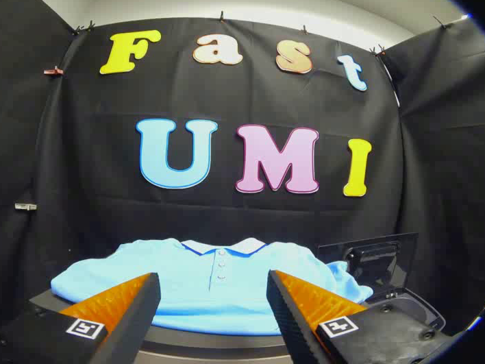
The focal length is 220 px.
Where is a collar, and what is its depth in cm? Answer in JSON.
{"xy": [248, 246], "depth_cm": 37.9}
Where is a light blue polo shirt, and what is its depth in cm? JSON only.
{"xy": [212, 275], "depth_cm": 28.7}
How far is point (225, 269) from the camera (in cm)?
30.9
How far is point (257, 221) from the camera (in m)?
0.868
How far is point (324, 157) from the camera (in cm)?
89.0
